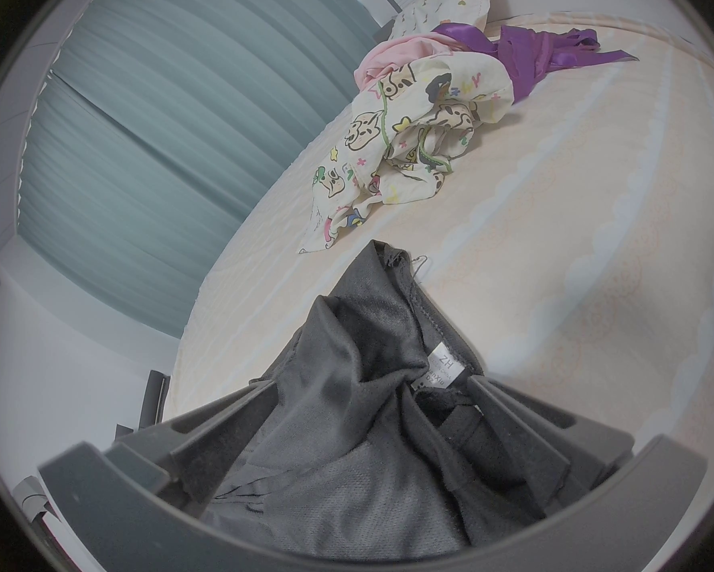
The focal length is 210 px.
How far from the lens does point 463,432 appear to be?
6.9cm

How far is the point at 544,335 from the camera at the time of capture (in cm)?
7.5

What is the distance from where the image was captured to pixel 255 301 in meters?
0.333

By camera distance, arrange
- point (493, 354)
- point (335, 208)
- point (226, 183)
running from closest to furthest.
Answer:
1. point (493, 354)
2. point (335, 208)
3. point (226, 183)

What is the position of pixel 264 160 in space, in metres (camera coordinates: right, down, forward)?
(-0.616, -0.820, 1.183)

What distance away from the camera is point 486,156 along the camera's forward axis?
0.473 ft

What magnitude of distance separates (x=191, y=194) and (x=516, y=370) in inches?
69.82

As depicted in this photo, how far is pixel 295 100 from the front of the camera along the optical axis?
99.1 cm

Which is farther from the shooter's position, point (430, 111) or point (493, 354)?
point (430, 111)

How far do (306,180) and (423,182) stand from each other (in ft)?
1.378

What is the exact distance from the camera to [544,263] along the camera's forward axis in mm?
87

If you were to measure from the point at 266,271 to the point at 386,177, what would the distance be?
271 mm

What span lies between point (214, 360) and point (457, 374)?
44.8 cm

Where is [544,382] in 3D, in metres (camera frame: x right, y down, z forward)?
(0.082, 0.043, 0.067)

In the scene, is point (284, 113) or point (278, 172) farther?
point (278, 172)

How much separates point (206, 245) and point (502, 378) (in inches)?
74.11

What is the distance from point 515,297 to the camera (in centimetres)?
9.2

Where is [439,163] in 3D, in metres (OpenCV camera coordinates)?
(0.071, -0.106, 0.156)

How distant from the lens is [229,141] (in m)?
1.035

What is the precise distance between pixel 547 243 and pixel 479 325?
62mm

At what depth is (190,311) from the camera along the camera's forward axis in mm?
1767

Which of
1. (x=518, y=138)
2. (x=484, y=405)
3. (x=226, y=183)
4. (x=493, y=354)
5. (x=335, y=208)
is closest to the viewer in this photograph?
(x=484, y=405)

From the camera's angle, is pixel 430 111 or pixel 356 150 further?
pixel 356 150
